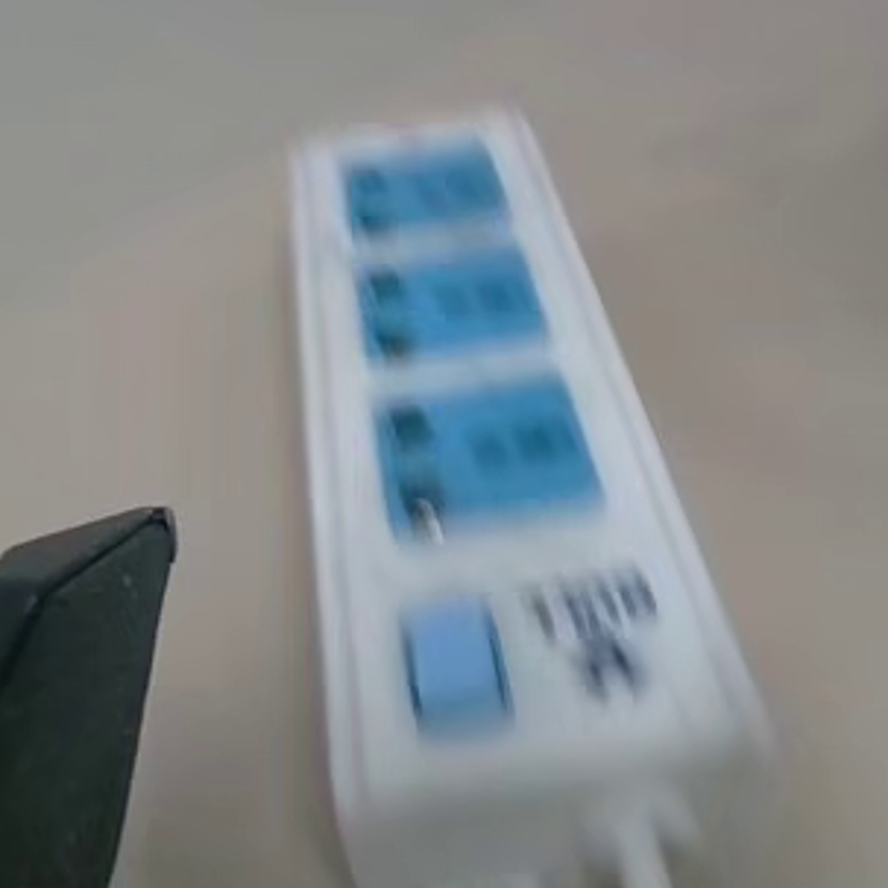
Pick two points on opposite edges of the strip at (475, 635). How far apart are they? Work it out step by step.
Actual span: about 5.5 cm
Edges: (321, 647), (727, 618)
Span in the image = sqrt((727 - 321)^2 + (647 - 618)^2) = 407 px
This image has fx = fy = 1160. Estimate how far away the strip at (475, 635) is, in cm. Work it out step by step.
Depth = focal length * actual span / span in the image = 1160 * 5.5 / 407 = 15.7 cm
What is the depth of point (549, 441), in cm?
18.0
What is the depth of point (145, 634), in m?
0.099
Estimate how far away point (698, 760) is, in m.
0.143
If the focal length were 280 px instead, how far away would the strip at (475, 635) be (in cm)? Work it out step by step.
Depth = focal length * actual span / span in the image = 280 * 5.5 / 407 = 3.8 cm
